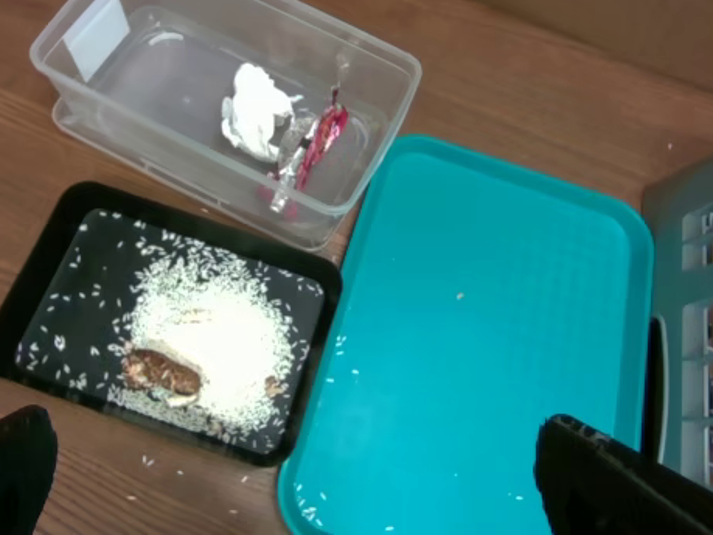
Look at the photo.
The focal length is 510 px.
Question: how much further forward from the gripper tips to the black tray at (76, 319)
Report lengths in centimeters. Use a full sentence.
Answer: The black tray at (76, 319) lies ahead of the gripper tips, along the gripper axis, by 30.8cm.

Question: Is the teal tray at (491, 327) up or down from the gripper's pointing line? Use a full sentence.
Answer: To aim directly at the teal tray at (491, 327), the end effector must shift, in its own frame, down.

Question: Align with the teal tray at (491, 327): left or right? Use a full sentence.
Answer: From the hand's current position, the teal tray at (491, 327) is to the right.

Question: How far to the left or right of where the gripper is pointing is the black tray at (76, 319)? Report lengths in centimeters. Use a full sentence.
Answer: The side offset from the fingertips to the black tray at (76, 319) works out to 19.7cm left.

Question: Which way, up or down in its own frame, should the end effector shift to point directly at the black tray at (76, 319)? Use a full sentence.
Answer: To aim directly at the black tray at (76, 319), the end effector must shift, in its own frame, down.

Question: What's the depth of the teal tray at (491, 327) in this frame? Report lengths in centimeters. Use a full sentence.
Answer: The teal tray at (491, 327) sits 48.8cm from the camera.

